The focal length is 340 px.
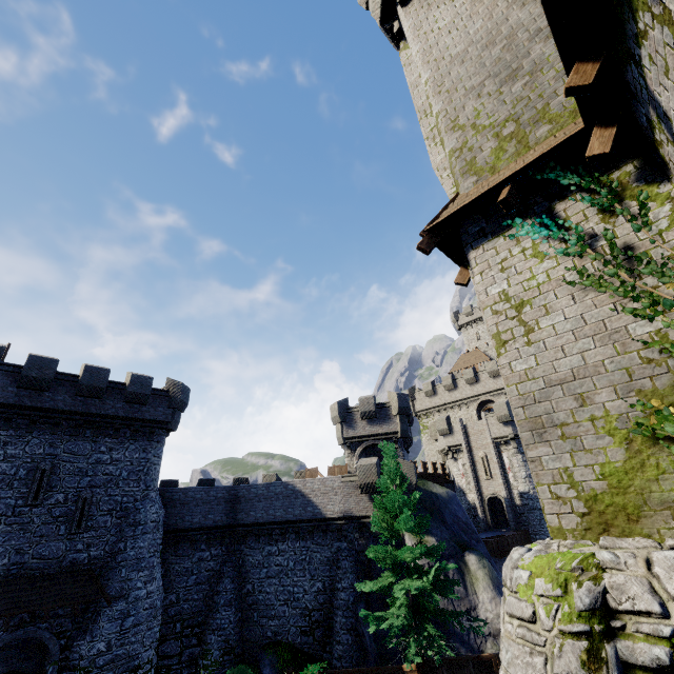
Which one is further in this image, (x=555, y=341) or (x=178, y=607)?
(x=178, y=607)

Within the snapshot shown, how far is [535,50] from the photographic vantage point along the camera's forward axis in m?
7.01

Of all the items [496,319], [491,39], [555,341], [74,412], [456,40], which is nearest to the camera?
[555,341]

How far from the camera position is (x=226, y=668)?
65.3ft

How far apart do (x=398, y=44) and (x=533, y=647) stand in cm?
1748

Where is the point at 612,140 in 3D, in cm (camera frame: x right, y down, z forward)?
(400, -285, 489)

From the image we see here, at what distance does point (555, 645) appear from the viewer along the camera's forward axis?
360cm

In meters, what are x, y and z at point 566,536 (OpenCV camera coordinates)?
(3.05, 2.66, 4.48)

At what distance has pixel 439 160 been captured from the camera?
9.60 meters

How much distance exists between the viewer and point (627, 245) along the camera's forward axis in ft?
16.1

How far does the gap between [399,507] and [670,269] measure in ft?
53.4

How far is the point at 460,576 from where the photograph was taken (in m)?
20.0

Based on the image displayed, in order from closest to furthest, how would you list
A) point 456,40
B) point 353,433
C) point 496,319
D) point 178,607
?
point 496,319 → point 456,40 → point 178,607 → point 353,433

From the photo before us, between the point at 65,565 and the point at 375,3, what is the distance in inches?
1123

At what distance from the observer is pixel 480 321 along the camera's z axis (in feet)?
189

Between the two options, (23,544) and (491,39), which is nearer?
(491,39)

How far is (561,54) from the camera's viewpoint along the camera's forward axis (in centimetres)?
434

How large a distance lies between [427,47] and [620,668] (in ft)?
43.5

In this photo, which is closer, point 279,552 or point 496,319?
point 496,319

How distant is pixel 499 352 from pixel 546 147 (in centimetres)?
369

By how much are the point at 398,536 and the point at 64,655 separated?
55.6 feet

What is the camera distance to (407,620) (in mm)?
14219

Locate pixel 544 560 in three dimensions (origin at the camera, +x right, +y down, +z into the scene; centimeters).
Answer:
(258, 278, 418)
